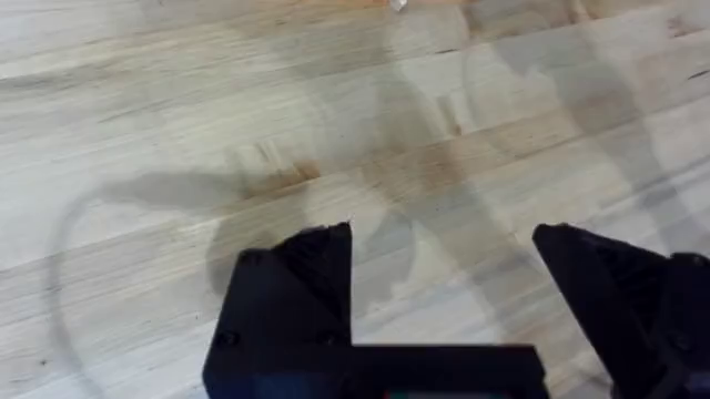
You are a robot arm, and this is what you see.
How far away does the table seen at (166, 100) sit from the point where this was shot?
13.4 in
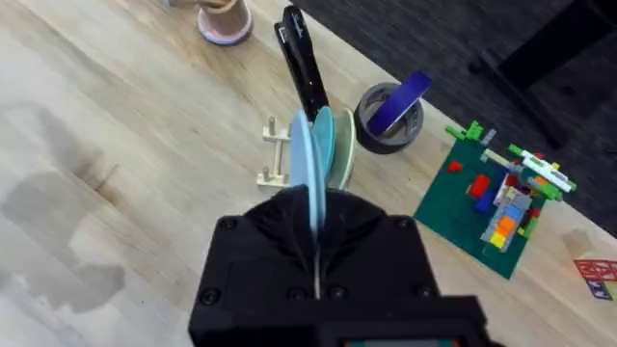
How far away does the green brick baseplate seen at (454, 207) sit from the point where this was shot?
20.2 in
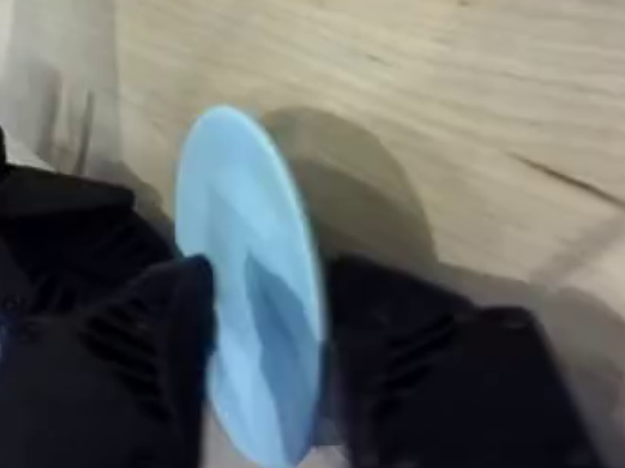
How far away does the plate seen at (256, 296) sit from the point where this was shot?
8.7 in
